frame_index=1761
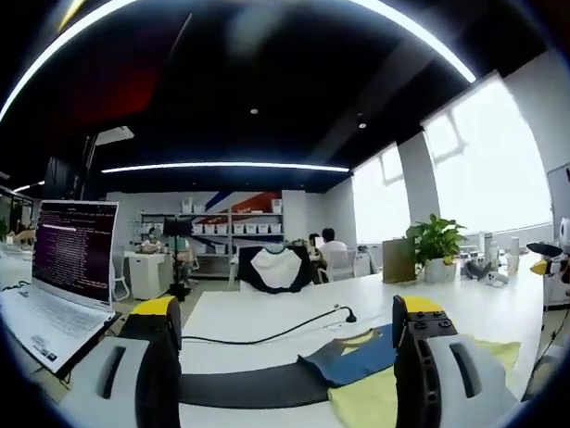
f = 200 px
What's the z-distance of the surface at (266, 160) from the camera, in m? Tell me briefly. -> Somewhere near 4.11 m.
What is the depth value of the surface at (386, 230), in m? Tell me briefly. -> Roughly 3.44 m from the viewpoint.
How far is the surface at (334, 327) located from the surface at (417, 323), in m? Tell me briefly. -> I'd say 0.55 m.
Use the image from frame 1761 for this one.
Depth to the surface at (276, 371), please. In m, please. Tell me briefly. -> Somewhere near 0.31 m.
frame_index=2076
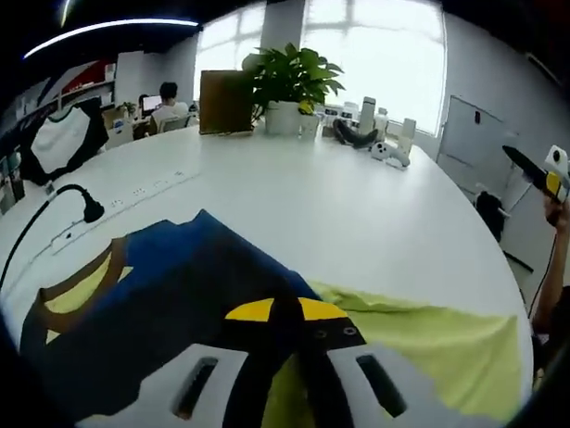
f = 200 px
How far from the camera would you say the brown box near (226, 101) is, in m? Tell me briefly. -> Somewhere near 0.62 m.
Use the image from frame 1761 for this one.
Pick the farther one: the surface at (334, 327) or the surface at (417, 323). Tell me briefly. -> The surface at (334, 327) lies farther out.
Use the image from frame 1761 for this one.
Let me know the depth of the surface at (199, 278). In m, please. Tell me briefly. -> Maybe 4.68 m.
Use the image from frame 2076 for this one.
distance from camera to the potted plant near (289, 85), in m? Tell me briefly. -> It's about 0.57 m away.
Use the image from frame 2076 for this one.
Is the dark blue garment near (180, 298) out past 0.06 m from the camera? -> Yes.
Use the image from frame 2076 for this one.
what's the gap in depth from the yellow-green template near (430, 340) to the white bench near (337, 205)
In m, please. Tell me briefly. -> 0.17 m.
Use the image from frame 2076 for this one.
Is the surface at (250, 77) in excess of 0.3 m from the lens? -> Yes.
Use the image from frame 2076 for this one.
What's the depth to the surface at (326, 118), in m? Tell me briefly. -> Close to 0.73 m.
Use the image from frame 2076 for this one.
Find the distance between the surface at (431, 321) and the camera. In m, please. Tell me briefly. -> Approximately 0.10 m.
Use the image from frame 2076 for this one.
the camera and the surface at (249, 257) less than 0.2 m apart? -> Yes.
